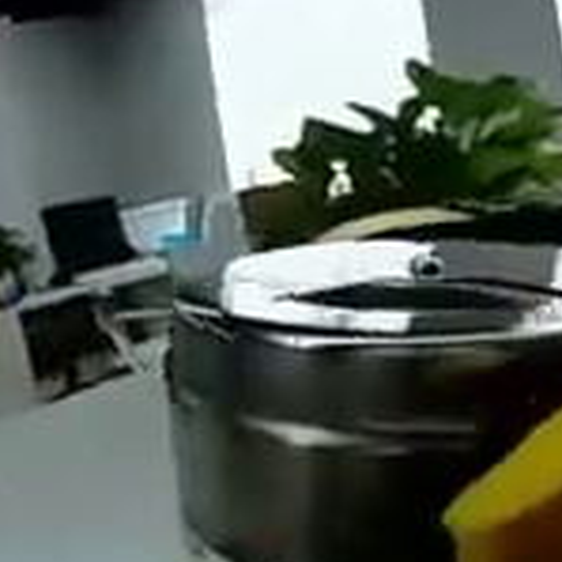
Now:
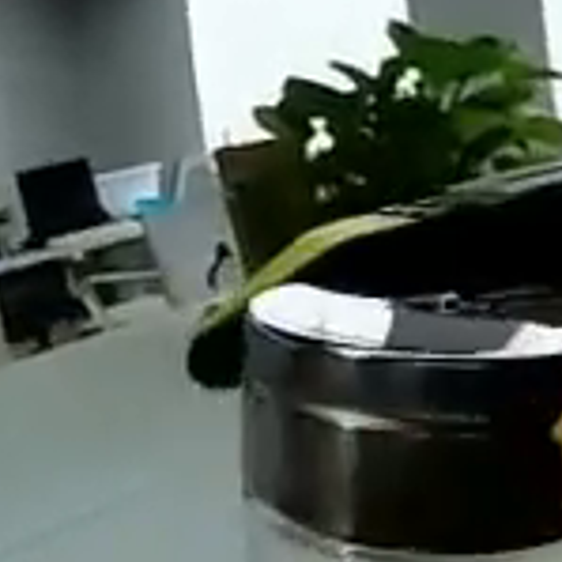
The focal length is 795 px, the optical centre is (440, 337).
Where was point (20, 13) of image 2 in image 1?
[41, 48]
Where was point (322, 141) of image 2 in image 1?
[342, 183]
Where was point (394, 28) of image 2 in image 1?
[412, 67]
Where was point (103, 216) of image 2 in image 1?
[130, 253]
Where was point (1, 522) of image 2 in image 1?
out of view
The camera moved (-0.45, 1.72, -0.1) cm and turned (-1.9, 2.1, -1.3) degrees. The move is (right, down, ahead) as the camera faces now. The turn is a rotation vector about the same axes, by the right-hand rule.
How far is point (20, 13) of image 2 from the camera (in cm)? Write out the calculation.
Same point in image 1: (41, 48)
Lens distortion: too large to triangulate
Depth ≈ 455.5 cm
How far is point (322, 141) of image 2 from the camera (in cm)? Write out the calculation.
Same point in image 1: (342, 183)
Lens distortion: too large to triangulate
Depth ≈ 98.4 cm
